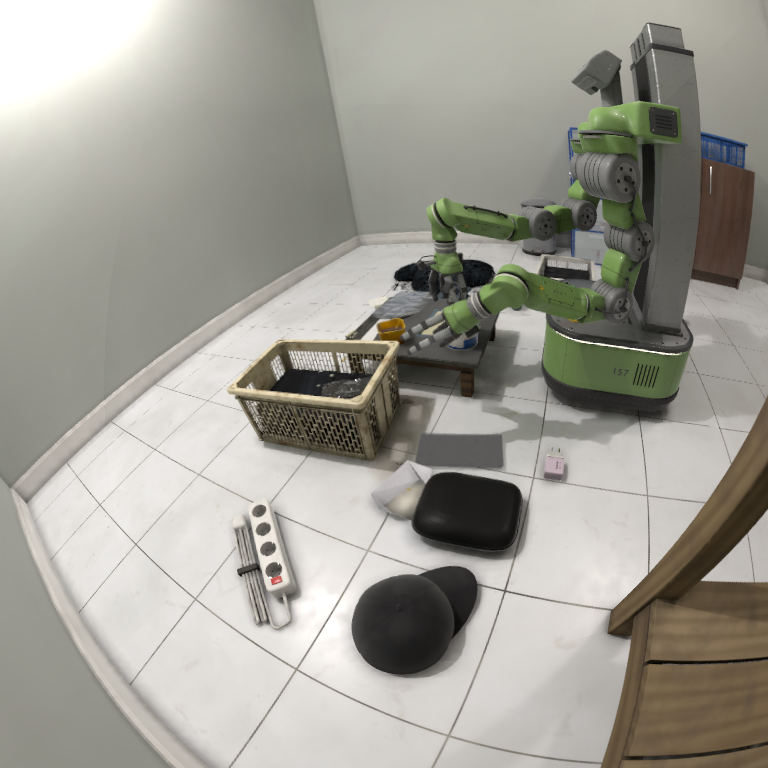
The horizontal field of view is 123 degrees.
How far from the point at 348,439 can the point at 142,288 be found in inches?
51.56

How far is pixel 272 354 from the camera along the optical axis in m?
1.109

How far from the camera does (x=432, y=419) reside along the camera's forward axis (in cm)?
102.5

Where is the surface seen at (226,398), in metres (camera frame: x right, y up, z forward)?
(-0.616, -0.057, 1.300)

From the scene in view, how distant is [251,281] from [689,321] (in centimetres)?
242.2

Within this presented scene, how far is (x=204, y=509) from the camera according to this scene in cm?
85.4

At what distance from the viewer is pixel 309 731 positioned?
39.4 centimetres

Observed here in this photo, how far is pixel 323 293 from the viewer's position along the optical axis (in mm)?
2099

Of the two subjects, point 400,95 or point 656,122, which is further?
point 400,95

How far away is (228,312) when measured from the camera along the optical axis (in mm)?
1895

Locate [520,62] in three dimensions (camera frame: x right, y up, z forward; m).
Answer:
(0.933, 2.197, 1.601)

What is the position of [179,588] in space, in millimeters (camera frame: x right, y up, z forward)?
(-486, -486, 652)

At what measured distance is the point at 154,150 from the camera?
122.9cm

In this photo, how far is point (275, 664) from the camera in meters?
0.508

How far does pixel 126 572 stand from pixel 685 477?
4.859 feet

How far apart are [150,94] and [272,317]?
1458 mm

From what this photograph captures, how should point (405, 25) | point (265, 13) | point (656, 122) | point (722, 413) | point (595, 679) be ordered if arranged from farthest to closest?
point (405, 25) > point (265, 13) > point (722, 413) > point (656, 122) > point (595, 679)

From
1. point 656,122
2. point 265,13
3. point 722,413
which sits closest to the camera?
point 656,122

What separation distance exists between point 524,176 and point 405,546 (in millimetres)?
2519

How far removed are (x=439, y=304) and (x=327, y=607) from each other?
1.097 metres

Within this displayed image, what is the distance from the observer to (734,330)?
1.113m

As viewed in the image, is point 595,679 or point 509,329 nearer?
point 595,679

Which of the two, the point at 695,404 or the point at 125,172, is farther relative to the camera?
the point at 125,172
